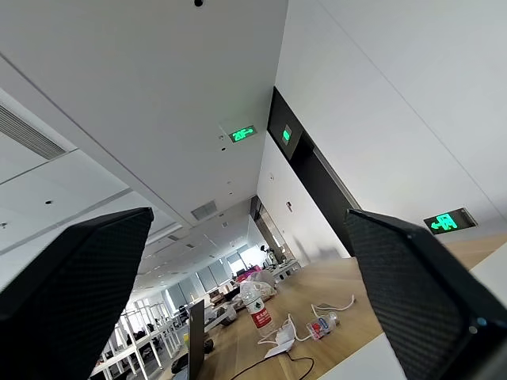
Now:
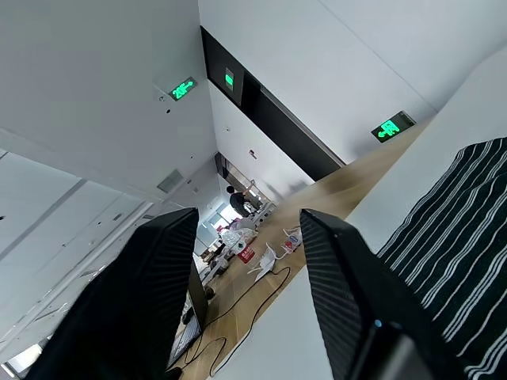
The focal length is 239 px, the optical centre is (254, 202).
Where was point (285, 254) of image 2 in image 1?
[308, 337]
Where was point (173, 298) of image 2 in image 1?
on the gripper
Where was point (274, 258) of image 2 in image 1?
[294, 337]
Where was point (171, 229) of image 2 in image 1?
on the gripper
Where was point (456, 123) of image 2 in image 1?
out of view
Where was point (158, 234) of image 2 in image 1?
on the gripper
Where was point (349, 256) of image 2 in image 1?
on the gripper
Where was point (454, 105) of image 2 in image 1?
out of view
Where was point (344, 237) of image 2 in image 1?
on the gripper
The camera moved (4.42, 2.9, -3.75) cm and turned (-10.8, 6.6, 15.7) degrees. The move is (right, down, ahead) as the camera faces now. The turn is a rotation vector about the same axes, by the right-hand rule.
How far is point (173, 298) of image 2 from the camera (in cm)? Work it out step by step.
Match in image 1: it moves with the camera, so can't triangulate
Depth by eye ~ 7.6 cm
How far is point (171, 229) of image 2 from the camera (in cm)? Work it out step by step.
Match in image 1: it moves with the camera, so can't triangulate
Depth by eye ~ 7.5 cm
